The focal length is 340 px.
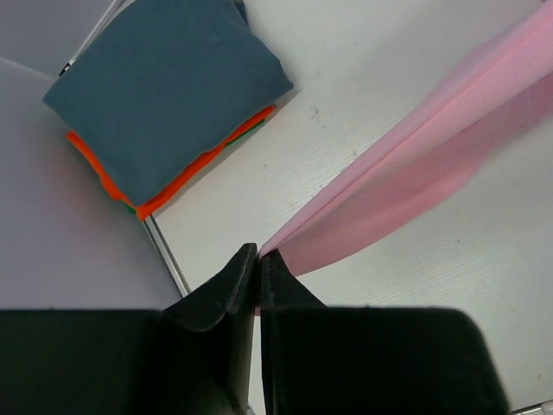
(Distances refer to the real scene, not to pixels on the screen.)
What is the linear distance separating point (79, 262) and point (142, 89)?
0.235 metres

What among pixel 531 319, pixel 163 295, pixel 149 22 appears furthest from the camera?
pixel 163 295

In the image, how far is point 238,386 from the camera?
0.069 meters

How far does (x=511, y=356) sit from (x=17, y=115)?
69.2 centimetres

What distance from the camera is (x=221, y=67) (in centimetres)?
39.3

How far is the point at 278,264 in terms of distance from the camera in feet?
0.383

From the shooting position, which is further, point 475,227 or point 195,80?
point 195,80

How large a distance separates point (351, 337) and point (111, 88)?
18.94 inches

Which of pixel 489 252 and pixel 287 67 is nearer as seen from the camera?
pixel 489 252

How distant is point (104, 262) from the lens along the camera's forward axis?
1.528ft

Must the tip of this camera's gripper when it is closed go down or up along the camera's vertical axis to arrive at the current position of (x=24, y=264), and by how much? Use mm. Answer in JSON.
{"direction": "down", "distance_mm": 41}

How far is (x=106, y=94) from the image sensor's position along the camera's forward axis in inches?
16.95

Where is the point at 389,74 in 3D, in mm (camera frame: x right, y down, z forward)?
(138, -162, 396)

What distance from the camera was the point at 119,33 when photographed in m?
0.415

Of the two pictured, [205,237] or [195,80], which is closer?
[195,80]

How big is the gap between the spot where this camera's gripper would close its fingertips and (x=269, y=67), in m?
0.296

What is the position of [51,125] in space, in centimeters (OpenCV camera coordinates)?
(-33.4, -13.1, 50.5)

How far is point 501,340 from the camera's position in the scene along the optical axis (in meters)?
0.372

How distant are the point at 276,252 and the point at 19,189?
1.383 feet

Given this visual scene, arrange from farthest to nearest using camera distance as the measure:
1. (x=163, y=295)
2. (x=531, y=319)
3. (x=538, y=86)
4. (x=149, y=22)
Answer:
1. (x=163, y=295)
2. (x=149, y=22)
3. (x=531, y=319)
4. (x=538, y=86)

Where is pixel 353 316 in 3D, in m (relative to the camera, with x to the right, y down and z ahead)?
(0.008, 0.010, 0.034)

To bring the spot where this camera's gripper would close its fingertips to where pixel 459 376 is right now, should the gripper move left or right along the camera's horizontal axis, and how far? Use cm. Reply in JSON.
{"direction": "right", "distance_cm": 2.2}

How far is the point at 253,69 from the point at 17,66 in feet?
1.300

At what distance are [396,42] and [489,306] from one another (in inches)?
12.59

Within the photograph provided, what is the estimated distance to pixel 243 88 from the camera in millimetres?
390

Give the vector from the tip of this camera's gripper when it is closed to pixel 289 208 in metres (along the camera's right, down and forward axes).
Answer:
(0.027, -0.022, 0.297)

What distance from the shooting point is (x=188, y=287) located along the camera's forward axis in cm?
51.2
